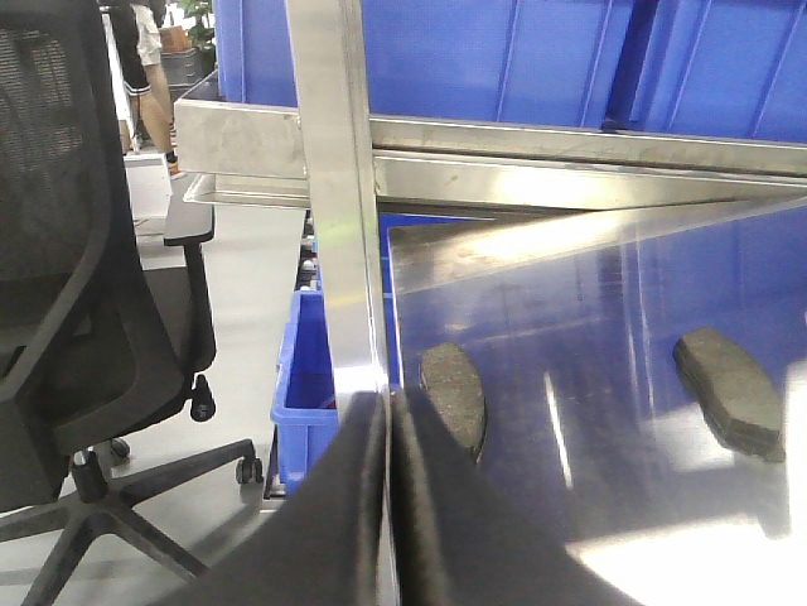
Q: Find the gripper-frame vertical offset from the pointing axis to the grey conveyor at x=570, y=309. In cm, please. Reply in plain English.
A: The gripper should go 11.9 centimetres down.
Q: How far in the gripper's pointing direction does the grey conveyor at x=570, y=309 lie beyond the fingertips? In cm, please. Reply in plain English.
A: Roughly 30.8 centimetres.
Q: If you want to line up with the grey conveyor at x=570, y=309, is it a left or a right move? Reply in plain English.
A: right
